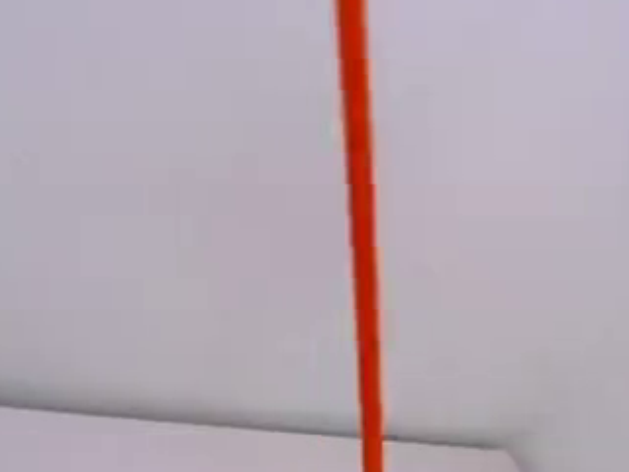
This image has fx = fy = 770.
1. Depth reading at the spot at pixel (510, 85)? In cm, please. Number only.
58
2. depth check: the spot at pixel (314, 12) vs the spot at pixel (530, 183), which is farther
spot at pixel (530, 183)
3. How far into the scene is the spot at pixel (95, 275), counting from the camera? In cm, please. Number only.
54
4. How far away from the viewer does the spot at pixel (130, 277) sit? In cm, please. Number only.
55
